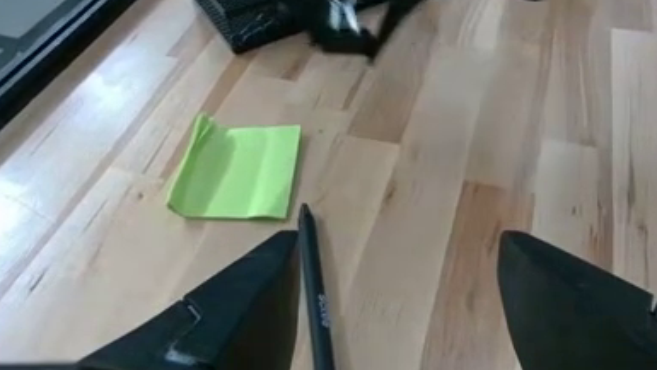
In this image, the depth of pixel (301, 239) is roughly 31.7cm.
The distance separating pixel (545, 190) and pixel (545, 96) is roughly 8.9cm.
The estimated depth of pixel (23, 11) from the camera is 225.8cm.
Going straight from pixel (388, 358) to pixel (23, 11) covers 248.1cm.
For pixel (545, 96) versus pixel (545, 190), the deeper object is pixel (545, 96).
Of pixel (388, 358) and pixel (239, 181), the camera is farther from pixel (239, 181).
